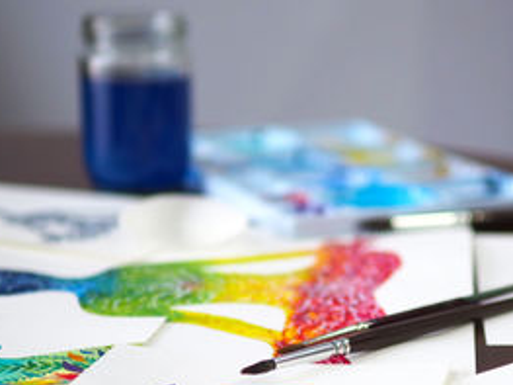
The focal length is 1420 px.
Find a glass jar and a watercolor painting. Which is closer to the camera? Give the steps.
Glass jar: pixel (137, 102), depth ≈ 95.8 cm
Watercolor painting: pixel (213, 282), depth ≈ 78.2 cm
Comparison: 78.2 < 95.8
Closer to the camera: watercolor painting
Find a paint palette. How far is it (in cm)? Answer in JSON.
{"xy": [346, 176], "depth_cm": 98.8}
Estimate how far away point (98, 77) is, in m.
0.956
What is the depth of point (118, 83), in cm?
95.2
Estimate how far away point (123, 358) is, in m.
0.665
